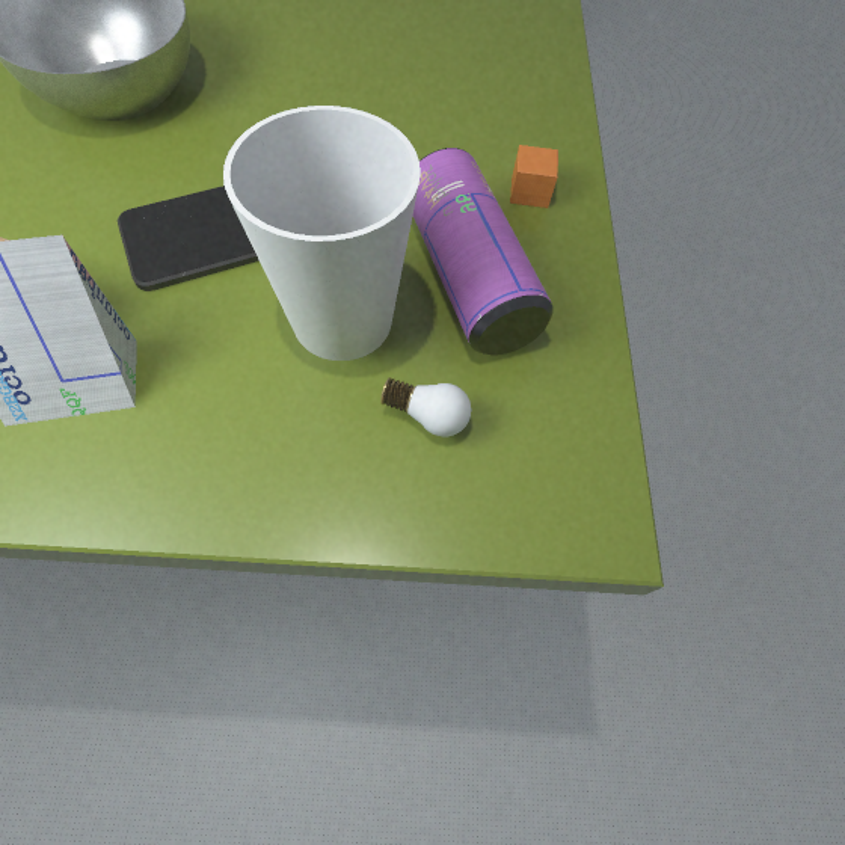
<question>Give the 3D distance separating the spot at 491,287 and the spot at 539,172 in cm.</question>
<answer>About 13.1 centimetres.</answer>
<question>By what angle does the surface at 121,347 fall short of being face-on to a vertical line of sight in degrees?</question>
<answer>About 90°.</answer>
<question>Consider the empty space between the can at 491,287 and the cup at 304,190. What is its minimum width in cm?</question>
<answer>About 2.9 centimetres.</answer>
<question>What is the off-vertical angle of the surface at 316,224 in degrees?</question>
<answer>About 7°.</answer>
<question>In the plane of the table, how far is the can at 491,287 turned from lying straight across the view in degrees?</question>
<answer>About 71°.</answer>
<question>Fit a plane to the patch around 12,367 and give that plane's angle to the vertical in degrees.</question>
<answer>About 28°.</answer>
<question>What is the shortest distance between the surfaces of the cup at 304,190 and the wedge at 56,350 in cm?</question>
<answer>About 8.5 centimetres.</answer>
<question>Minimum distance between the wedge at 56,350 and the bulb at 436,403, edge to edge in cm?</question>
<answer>About 14.3 centimetres.</answer>
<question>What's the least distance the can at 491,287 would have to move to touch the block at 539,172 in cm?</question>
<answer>About 2.8 centimetres.</answer>
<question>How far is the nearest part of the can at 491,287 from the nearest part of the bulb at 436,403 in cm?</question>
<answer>About 3.0 centimetres.</answer>
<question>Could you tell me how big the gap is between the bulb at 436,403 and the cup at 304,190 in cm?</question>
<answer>About 2.8 centimetres.</answer>
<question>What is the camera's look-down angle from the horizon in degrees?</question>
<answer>About 63°.</answer>
